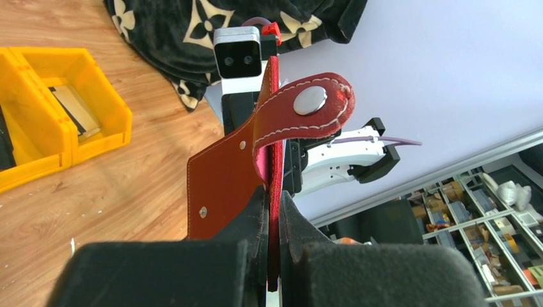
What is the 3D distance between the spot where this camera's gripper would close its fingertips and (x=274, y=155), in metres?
0.023

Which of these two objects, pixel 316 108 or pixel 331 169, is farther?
pixel 331 169

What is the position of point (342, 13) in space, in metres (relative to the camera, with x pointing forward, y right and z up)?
(0.627, 0.152, 0.327)

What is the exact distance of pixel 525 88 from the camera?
68.2cm

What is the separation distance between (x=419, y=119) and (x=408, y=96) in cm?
7.5

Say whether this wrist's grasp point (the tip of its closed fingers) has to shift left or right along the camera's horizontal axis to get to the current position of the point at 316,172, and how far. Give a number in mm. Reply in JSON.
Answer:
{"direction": "right", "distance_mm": 83}

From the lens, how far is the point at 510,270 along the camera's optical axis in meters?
3.726

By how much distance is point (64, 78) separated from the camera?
509 mm

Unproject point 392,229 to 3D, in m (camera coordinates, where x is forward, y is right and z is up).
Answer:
(2.543, 1.070, -0.674)

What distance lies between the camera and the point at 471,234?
4459 millimetres

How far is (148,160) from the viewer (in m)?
0.592

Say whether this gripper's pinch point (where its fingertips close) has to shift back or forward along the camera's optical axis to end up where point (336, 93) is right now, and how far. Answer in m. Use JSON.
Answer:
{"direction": "back", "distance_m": 0.038}

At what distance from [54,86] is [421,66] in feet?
2.705

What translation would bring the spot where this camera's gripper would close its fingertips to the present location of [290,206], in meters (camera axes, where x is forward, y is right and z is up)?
(-0.037, 0.006, -0.002)

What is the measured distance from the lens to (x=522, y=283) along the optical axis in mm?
3494

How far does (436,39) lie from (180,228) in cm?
76.3

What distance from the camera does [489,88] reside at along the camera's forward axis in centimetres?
70.2

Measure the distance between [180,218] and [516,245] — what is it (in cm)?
523.0

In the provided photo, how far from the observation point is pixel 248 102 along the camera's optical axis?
24.9 cm

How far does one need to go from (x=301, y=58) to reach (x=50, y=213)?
2.233 ft

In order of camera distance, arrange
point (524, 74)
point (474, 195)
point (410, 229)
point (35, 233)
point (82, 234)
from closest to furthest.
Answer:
point (35, 233) → point (82, 234) → point (524, 74) → point (410, 229) → point (474, 195)

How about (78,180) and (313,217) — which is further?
(313,217)

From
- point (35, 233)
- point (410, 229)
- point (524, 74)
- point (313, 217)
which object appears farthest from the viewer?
point (410, 229)

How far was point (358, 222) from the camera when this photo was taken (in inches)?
108.42

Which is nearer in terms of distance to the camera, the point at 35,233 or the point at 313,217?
the point at 35,233

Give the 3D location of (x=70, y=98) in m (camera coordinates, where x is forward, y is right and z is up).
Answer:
(0.502, -0.377, 0.106)

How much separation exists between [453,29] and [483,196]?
18.216 ft
